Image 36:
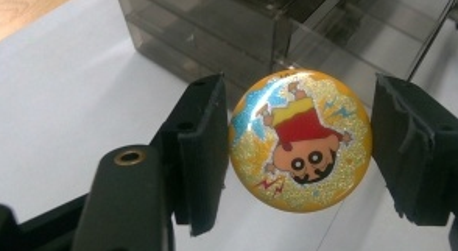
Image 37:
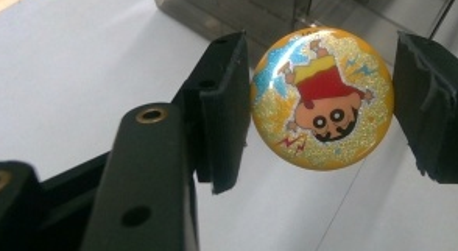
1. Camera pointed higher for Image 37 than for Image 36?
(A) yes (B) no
B
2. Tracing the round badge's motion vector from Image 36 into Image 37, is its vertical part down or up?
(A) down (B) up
B
